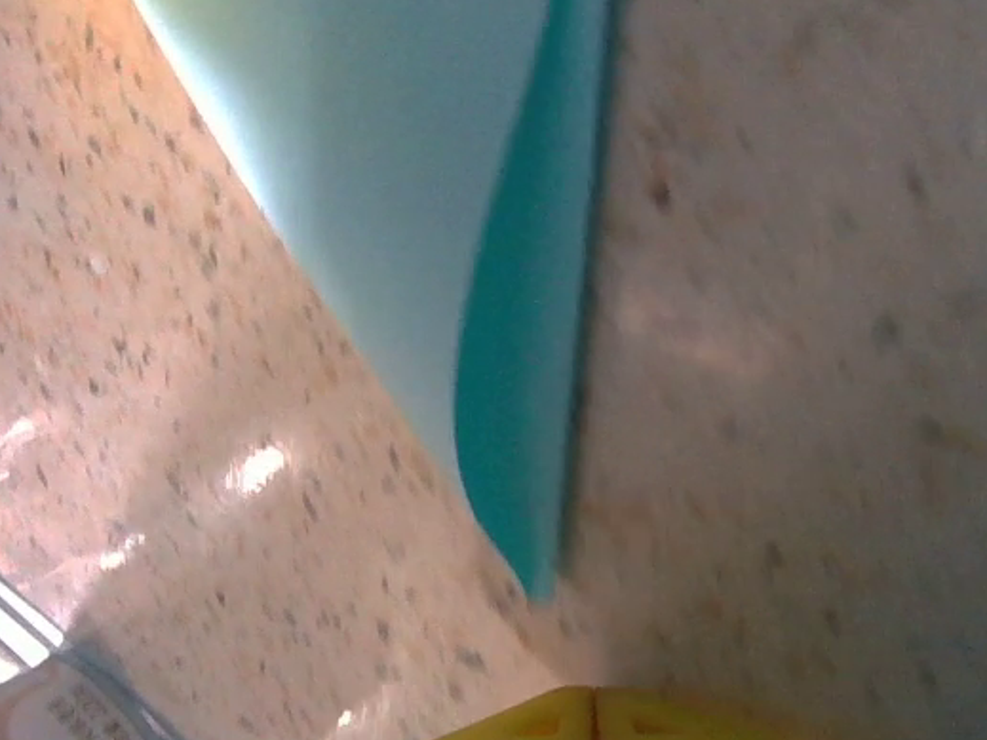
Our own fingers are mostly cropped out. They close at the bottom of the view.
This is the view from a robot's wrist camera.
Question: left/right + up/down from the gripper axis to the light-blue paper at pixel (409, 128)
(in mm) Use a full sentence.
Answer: The alignment correction needed for the light-blue paper at pixel (409, 128) in the tool frame is 19 millimeters to the left and 68 millimeters up.

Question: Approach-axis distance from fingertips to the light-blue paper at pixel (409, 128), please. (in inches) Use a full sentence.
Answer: In the pointing direction, the distance still to close between the jaws and the light-blue paper at pixel (409, 128) is 0.5 inches.

